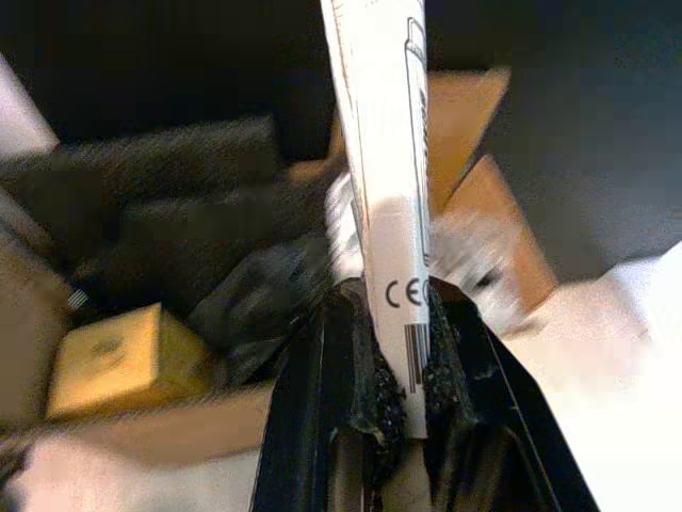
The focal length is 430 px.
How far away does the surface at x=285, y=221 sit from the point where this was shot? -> Around 42 centimetres.
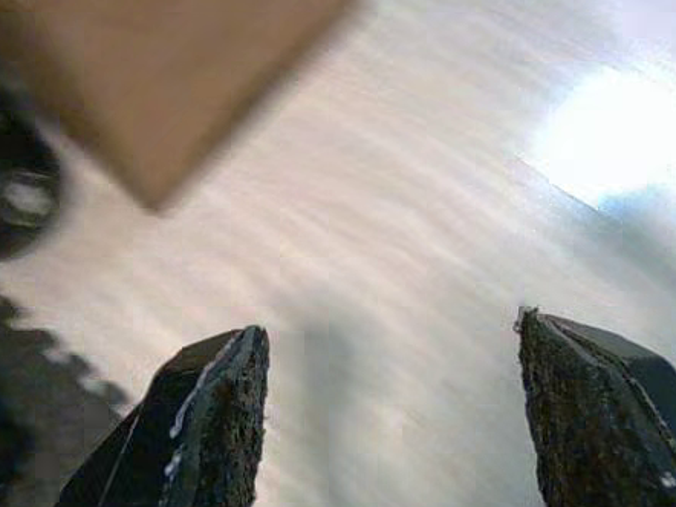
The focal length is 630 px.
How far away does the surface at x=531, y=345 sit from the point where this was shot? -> Around 10 centimetres.
